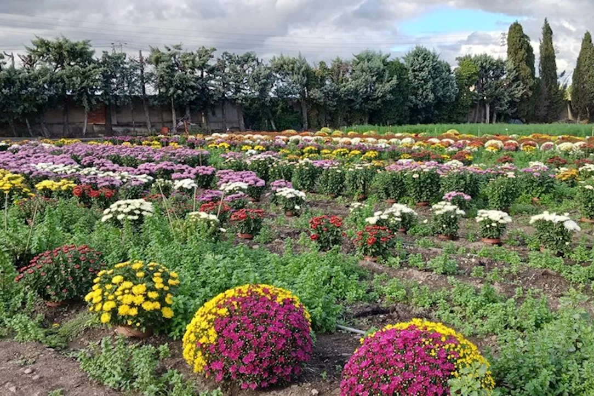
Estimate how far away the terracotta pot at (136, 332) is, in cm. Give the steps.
Endpoints: (115, 330), (151, 334)
Physical size ≈ 30.4 cm
Apparent size = √((151 − 115)² + (334 − 330)²) = 36 px
Focal length ≈ 560 px
Depth = focal length × physical size / apparent size = 560 × 30.4 / 36 = 472.9 cm
